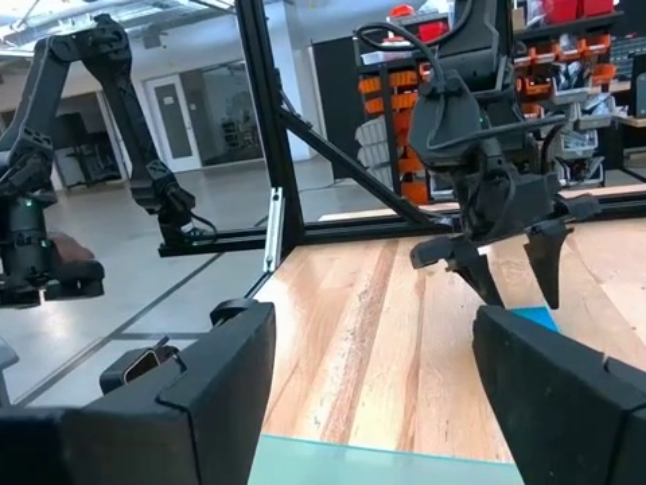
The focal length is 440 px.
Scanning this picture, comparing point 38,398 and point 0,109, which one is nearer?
point 38,398

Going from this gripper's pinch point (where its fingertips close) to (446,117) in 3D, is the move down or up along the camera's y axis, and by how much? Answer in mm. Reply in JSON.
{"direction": "up", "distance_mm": 123}

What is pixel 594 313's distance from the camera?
1.361ft

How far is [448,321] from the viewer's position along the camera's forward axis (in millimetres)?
449

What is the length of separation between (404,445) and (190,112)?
5.268 metres

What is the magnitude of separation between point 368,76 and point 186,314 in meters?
1.766

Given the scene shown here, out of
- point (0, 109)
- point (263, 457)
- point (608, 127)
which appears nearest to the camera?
point (263, 457)

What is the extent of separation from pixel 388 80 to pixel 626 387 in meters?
2.623

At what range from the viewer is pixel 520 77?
199.8 cm

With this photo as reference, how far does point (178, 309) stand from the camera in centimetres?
265.3

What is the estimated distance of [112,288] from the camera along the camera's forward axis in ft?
10.393

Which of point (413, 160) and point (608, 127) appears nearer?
point (608, 127)

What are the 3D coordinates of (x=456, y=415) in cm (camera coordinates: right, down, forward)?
(10.0, 12.9, 32.1)

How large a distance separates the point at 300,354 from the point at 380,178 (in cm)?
239.7

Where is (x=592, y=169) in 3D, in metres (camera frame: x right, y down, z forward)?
(1.255, -0.341, 1.987)

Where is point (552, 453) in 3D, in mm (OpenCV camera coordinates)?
(39, 36, 73)

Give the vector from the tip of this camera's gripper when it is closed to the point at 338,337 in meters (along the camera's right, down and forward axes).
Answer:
(0.004, 0.080, 0.346)

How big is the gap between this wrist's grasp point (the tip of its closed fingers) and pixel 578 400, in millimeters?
51

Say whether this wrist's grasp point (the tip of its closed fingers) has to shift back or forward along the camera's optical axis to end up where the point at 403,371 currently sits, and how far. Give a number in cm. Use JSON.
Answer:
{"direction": "forward", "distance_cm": 27.6}

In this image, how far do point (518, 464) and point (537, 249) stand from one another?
1.239 feet

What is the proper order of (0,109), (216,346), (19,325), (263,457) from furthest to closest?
(0,109) → (19,325) → (263,457) → (216,346)

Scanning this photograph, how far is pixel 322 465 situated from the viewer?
0.230 m

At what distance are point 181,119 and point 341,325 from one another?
16.753ft

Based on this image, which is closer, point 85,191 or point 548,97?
point 548,97

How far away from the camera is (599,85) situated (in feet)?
6.212

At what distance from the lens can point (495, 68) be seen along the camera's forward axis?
1.337 ft

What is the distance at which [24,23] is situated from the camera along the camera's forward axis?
4659 millimetres
